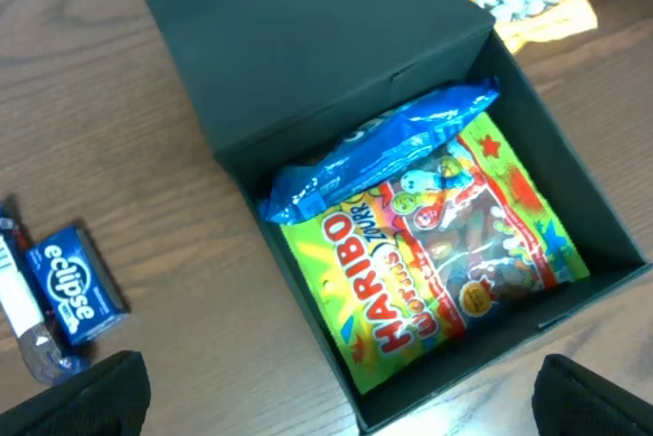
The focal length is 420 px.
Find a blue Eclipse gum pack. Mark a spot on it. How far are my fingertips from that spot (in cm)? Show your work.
Where the fingertips would meet: at (333, 375), depth ≈ 9.5 cm
Blue Eclipse gum pack: at (69, 271), depth ≈ 30.1 cm
Forward = object depth − fingertip depth = 30.1 − 9.5 = 20.6 cm
Right of the fingertips ≈ -19.1 cm
Down from the fingertips ≈ -0.1 cm
Total distance = √(forward² + right² + down²) = √(20.6² + (-19.1)² + (-0.1)²) = 28.1 cm
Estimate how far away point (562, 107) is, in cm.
34.8
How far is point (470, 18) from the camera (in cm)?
27.5
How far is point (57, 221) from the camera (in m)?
0.330
